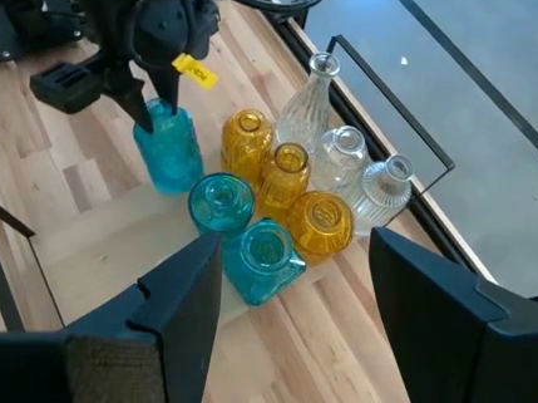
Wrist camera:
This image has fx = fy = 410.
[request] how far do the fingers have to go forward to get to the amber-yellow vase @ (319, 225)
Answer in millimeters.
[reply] 267 millimeters.
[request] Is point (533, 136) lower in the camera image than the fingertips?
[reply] No.
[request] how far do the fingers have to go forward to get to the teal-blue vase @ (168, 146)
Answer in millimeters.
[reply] 314 millimeters.
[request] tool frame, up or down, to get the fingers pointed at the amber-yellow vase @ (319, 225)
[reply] Down.
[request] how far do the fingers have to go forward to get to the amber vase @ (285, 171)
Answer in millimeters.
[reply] 298 millimeters.
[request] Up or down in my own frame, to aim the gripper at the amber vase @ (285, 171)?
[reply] Down.
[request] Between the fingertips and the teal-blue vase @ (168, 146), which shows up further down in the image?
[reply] The fingertips.
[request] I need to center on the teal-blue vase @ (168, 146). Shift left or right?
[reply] Left.
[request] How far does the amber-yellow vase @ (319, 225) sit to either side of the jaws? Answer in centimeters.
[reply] 4.9 centimeters to the right.
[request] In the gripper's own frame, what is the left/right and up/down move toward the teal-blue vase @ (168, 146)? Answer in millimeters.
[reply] 105 millimeters to the left, 64 millimeters down.
